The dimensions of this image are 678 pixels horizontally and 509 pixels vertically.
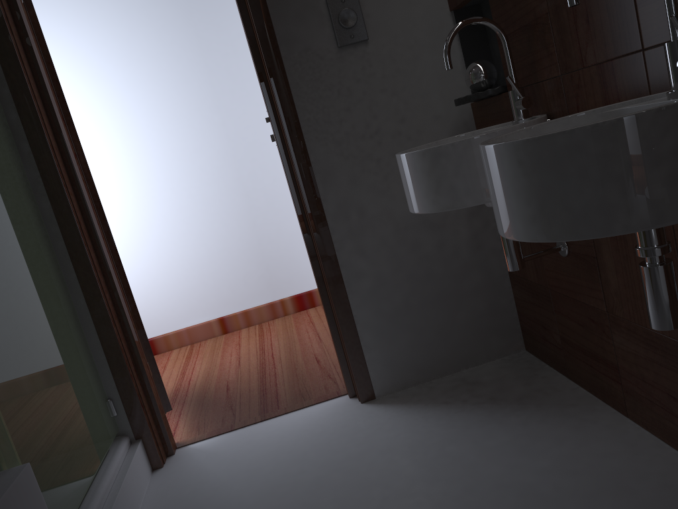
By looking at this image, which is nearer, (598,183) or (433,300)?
(598,183)

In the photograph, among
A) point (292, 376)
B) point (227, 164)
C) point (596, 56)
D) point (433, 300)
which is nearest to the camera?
point (596, 56)

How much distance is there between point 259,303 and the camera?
3.68 m

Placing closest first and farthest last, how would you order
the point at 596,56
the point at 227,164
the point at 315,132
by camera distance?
the point at 596,56 → the point at 315,132 → the point at 227,164

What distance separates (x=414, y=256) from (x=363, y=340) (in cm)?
36

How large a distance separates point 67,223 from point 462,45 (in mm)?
1476

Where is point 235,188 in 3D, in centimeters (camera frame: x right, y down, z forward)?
(-63, -40, 357)

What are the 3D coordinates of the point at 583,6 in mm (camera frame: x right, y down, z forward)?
(543, -549, 1303)

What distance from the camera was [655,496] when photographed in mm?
1318

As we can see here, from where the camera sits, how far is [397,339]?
2172 mm

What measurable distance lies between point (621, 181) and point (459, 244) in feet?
4.34

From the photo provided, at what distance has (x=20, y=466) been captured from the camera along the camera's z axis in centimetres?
128

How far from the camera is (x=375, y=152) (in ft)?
6.77

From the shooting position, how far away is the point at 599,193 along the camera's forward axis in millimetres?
848

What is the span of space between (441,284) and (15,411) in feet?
4.62

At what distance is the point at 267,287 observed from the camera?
3678 mm

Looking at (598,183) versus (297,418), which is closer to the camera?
(598,183)

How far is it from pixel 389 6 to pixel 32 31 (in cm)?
121

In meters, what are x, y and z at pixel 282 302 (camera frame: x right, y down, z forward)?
(-0.35, 0.30, 3.68)

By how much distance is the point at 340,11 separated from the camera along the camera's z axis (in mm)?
1958

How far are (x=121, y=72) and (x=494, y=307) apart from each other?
2.51 metres

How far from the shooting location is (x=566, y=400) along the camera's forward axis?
5.97ft
